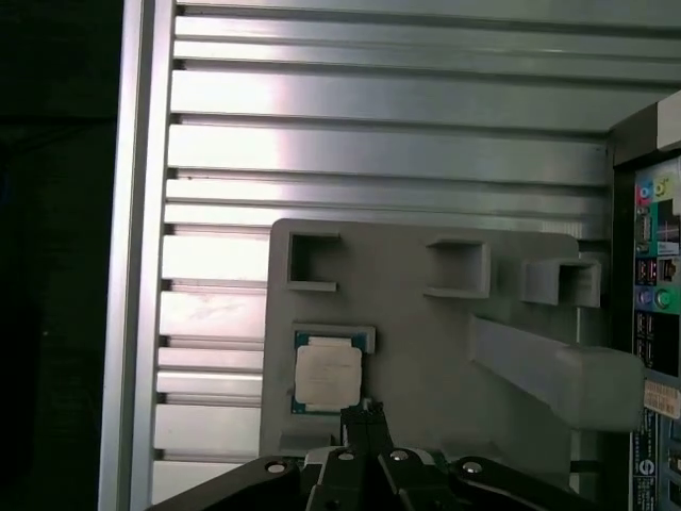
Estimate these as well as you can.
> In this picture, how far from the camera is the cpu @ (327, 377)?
It's roughly 27.7 cm from the lens.
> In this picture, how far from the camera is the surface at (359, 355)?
It's roughly 27.8 cm from the lens.
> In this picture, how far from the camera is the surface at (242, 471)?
It's roughly 10.3 cm from the lens.
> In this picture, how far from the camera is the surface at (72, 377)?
It's roughly 112.1 cm from the lens.
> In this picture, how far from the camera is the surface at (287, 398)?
It's roughly 28.2 cm from the lens.
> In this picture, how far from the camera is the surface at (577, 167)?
It's roughly 30.5 cm from the lens.
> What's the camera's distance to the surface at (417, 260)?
I'd say 29.5 cm.
